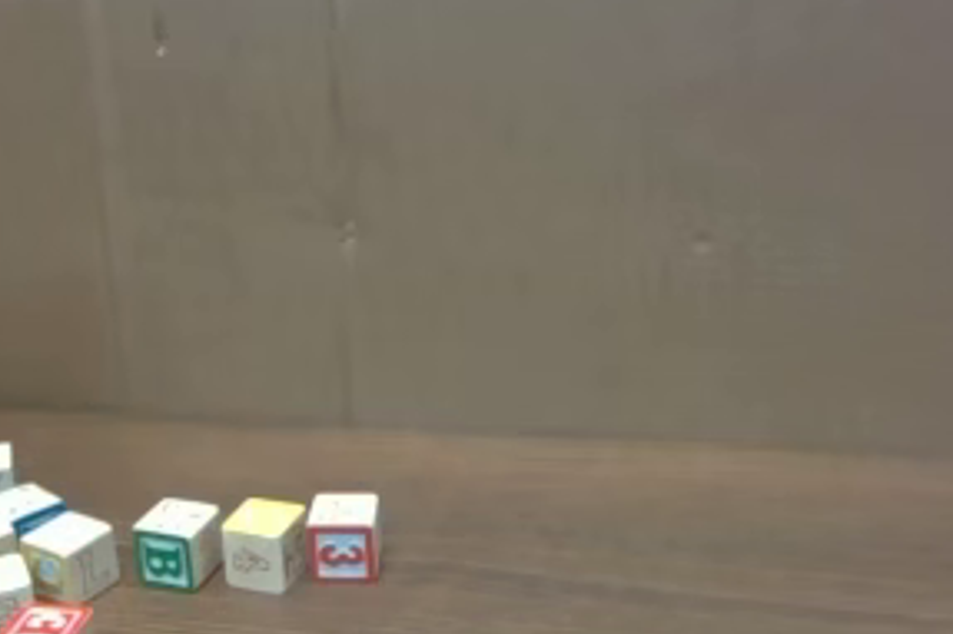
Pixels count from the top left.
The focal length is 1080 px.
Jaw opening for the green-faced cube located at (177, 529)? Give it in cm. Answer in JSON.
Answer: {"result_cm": 3.9}
